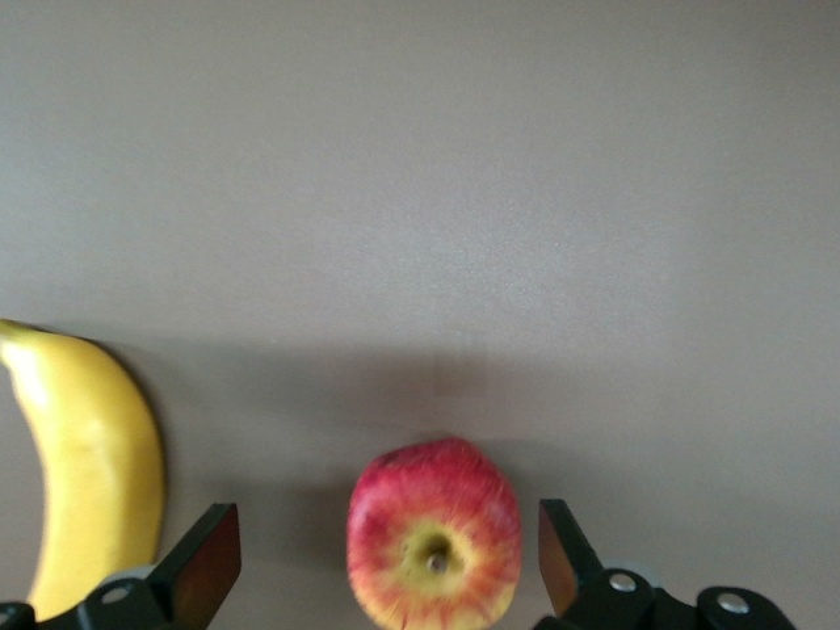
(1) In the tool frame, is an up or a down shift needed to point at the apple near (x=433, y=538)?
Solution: Go down.
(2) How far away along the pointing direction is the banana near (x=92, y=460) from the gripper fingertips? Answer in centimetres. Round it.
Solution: About 5 centimetres.
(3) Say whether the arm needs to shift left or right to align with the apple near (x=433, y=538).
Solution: Going by the photo, right.
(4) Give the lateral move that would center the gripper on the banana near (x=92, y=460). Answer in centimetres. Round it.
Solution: Roughly 13 centimetres to the left.
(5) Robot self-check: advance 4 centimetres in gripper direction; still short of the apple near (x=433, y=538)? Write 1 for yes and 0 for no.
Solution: 0
